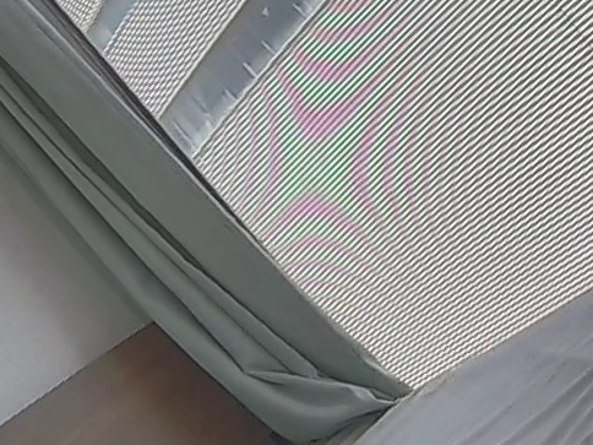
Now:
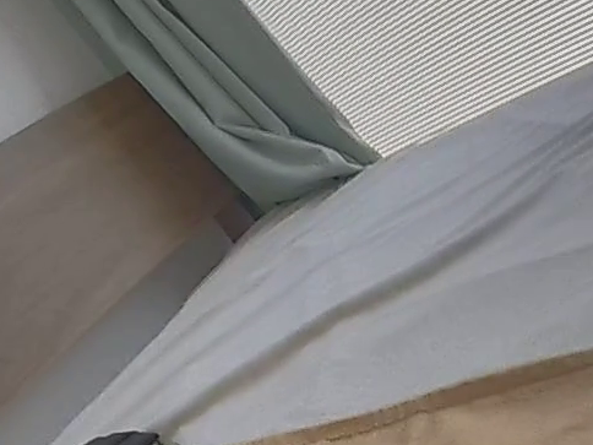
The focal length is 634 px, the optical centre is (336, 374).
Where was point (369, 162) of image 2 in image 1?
[398, 396]
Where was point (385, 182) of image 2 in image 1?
[416, 423]
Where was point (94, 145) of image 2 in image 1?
[126, 397]
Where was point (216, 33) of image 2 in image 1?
[238, 283]
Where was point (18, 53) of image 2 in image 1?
[50, 308]
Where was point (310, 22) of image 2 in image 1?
[328, 264]
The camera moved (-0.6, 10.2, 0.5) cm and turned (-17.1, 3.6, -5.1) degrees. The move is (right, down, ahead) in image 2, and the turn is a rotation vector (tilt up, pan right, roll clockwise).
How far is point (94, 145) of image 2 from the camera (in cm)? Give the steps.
Match in image 1: (126, 397)
Lens distortion: too large to triangulate
Depth by eye ~ 125.1 cm
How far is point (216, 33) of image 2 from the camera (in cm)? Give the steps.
Match in image 1: (238, 283)
Lens distortion: too large to triangulate
Depth by eye ~ 119.4 cm
